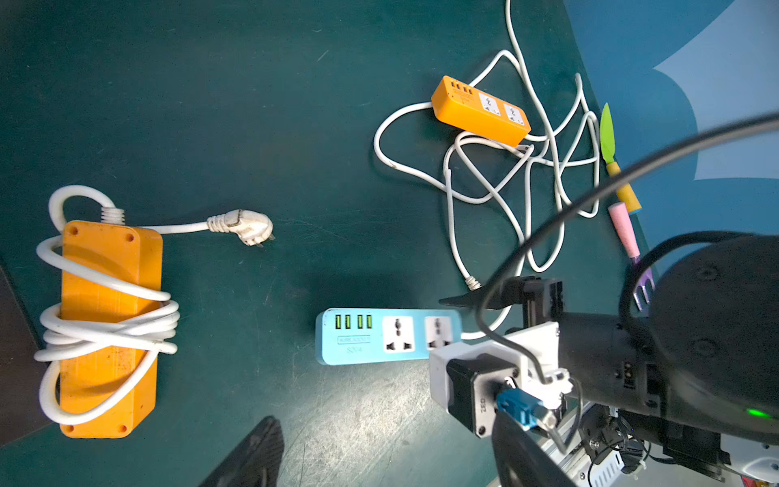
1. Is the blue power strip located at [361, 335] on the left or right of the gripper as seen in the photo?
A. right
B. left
B.
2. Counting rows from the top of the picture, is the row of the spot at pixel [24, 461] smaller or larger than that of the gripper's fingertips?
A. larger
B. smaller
A.
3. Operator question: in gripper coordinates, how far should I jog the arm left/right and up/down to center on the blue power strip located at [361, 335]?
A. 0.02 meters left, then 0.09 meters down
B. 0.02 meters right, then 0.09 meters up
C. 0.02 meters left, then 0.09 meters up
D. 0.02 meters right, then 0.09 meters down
A.
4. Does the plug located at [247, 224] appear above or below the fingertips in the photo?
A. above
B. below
A.
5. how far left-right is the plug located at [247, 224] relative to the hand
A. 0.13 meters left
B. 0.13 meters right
A.
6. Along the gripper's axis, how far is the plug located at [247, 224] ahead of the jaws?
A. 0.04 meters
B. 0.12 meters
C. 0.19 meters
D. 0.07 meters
C.
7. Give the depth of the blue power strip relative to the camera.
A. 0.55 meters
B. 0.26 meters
B.
